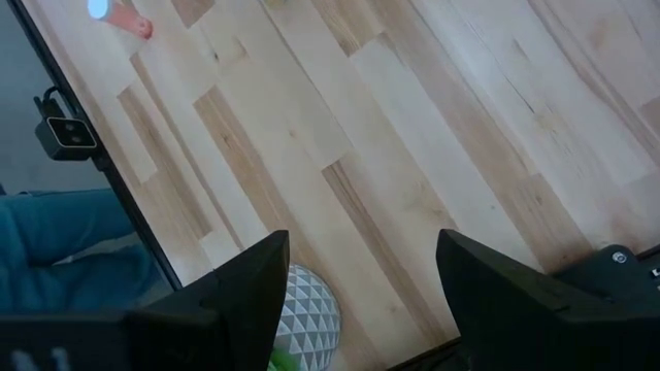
What's the left-right, up-down, front-back correction to get the jaws on the patterned pot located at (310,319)? (Unit: centimetres)
=> 3.1 cm left, 15.3 cm down, 13.5 cm forward
